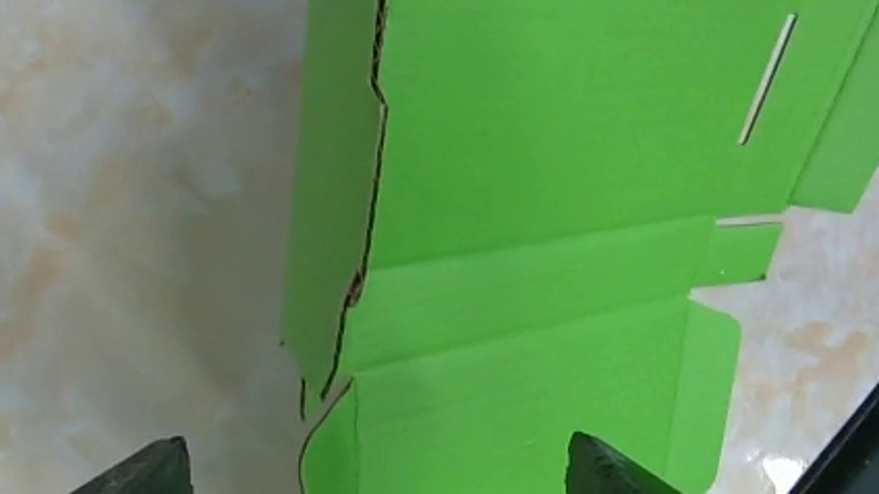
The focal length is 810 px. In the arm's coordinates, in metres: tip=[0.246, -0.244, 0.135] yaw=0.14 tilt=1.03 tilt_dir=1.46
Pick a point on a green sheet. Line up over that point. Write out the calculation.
Green sheet: at (531, 144)
Spot straight below the gripper: (315, 455)
Error right in the image ~ 0.040 m
Error up in the image ~ 0.068 m
Image right, in the arm's axes = (cos(yaw), sin(yaw)) = (cos(0.14), sin(0.14)) = (0.990, 0.140)
Image up, in the arm's axes = (-sin(yaw), cos(yaw)) = (-0.140, 0.990)
Move = error right * image right + error up * image up = 0.040 * (0.990, 0.140) + 0.068 * (-0.140, 0.990) = (0.030, 0.073) m
Goal = tip + move = (0.246, -0.244) + (0.030, 0.073) = (0.276, -0.171) m
Distance to move = sqrt(0.030**2 + 0.073**2) = 0.079 m
Lined up to begin with (within 0.02 m)? 0.079 >= 0.02, so no
